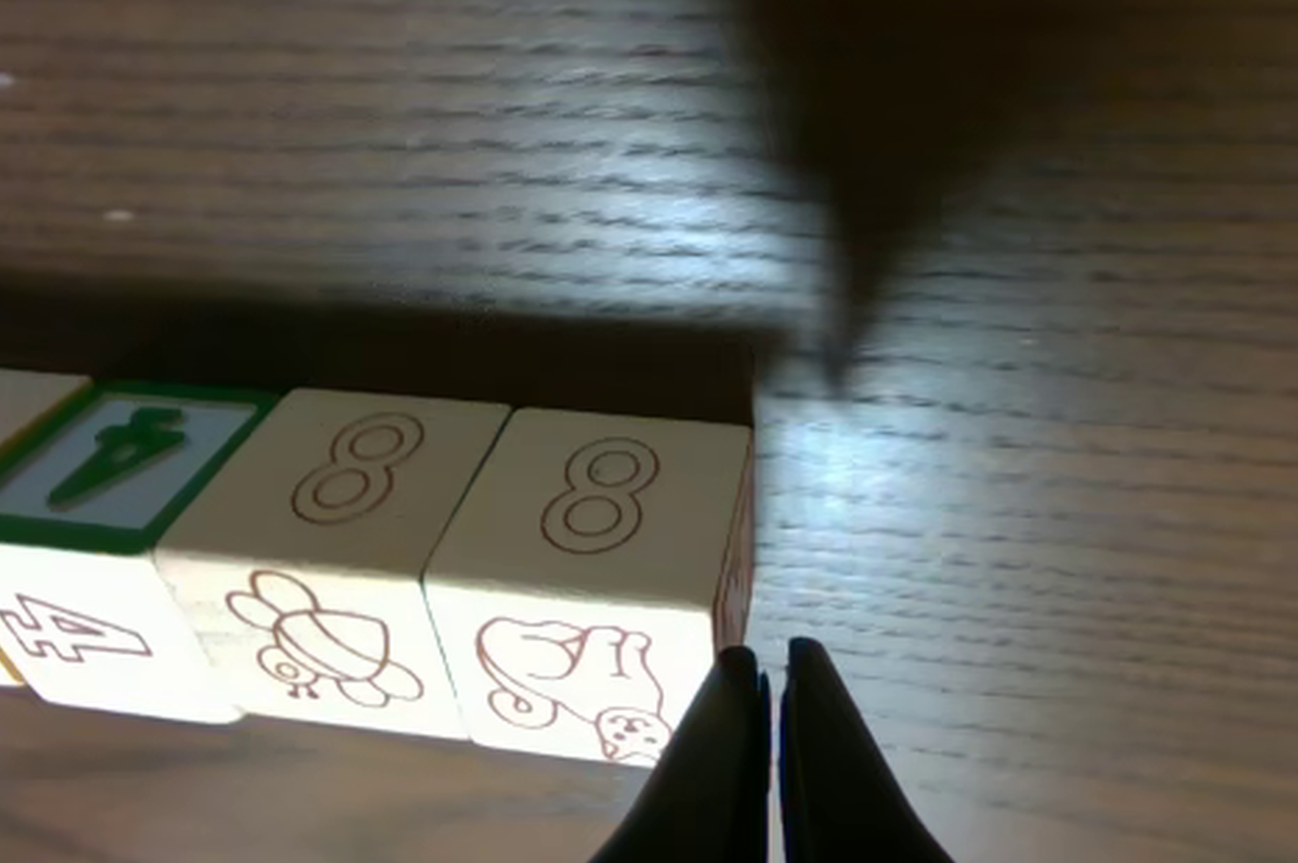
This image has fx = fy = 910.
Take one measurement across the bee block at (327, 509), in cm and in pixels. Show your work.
True span: about 3.8 cm
Endpoints: (301, 716), (343, 393)
Apparent span = sqrt((343 - 301)^2 + (716 - 393)^2) = 326 px
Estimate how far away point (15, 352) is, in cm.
11.9
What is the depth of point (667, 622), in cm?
8.8
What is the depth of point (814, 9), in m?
0.082
